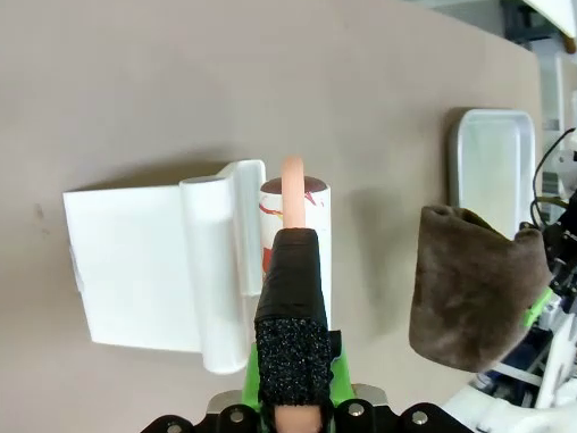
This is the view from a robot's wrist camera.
> Measure the spot at (177, 140) to the spot at (295, 63), straight line. [inches]
4.9
> Measure the spot at (486, 23) to the spot at (513, 232), straight line. [inches]
93.7
> Measure the spot at (111, 294) to the spot at (58, 423), straight line. [inches]
4.5
> What's the z-distance of the spot at (55, 242) from the camera in inches?
9.1
> Give me the range from the camera to the spot at (486, 23). [inches]
94.2
> How far from the camera would you say the spot at (177, 140) is in inches?
10.9
